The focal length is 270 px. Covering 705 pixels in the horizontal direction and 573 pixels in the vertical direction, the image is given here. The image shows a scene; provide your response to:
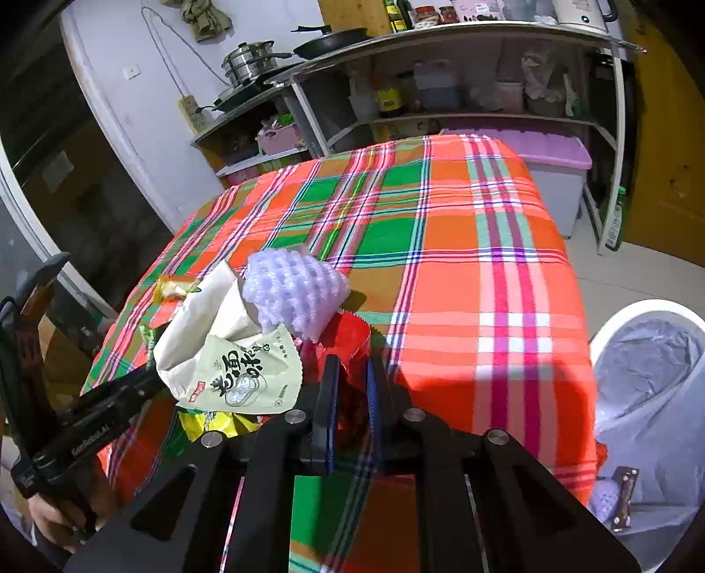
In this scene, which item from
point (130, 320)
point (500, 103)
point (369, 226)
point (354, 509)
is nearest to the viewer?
point (354, 509)

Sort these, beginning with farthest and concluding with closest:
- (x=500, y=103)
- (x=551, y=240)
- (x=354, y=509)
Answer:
(x=500, y=103) > (x=551, y=240) > (x=354, y=509)

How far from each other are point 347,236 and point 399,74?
1.010 m

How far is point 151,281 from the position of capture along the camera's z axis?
14.49 inches

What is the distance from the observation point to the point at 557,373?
10.3 centimetres

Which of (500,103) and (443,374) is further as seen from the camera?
(500,103)

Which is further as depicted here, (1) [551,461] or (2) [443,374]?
(2) [443,374]

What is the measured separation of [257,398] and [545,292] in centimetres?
17.4

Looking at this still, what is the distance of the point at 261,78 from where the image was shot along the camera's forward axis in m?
0.746

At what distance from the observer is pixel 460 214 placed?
0.666 feet

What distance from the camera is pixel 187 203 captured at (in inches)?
46.52

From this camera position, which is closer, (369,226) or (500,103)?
(369,226)

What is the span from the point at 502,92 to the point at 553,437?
1.048 metres

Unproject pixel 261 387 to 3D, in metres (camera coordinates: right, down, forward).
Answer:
(-0.047, 0.047, 0.131)

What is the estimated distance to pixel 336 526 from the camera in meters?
0.093

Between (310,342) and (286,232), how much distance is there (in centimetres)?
16.9

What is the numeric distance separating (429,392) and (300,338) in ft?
0.242

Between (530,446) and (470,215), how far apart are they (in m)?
0.173

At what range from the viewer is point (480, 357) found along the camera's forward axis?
0.126 meters

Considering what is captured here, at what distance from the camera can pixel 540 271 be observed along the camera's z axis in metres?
0.142

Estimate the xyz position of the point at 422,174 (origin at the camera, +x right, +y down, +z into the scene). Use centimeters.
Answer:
(7.7, -13.1, 26.4)

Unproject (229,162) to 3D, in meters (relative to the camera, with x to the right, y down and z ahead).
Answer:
(-0.648, -0.717, 1.224)

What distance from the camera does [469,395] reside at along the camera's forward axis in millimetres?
116
